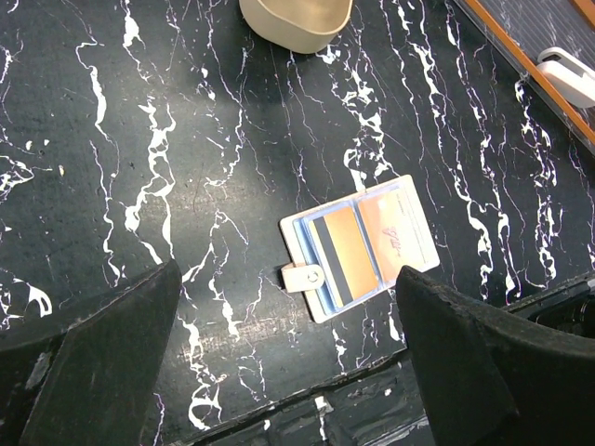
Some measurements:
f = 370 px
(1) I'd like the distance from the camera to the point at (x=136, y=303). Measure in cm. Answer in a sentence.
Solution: Measured from the camera, the point at (x=136, y=303) is 10.8 cm away.
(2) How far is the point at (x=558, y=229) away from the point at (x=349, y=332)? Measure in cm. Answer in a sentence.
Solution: The 3D distance between the point at (x=558, y=229) and the point at (x=349, y=332) comes to 34.2 cm.
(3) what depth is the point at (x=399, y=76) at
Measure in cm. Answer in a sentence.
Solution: The depth of the point at (x=399, y=76) is 41.1 cm.
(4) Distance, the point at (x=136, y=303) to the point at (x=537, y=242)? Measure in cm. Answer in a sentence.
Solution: As the crow flies, the point at (x=136, y=303) to the point at (x=537, y=242) is 51.2 cm.
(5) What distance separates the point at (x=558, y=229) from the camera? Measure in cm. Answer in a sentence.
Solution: From the lens, the point at (x=558, y=229) is about 48.3 cm away.
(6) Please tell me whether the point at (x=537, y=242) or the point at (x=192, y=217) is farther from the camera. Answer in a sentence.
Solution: Looking at the point at (x=537, y=242) and the point at (x=192, y=217), the one further back is the point at (x=537, y=242).
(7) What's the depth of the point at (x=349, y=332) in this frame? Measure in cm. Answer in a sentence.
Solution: The range from the camera to the point at (x=349, y=332) is 35.6 cm.
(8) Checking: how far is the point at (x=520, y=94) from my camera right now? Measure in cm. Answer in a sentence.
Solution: Looking through the camera, the point at (x=520, y=94) is about 48.2 cm away.
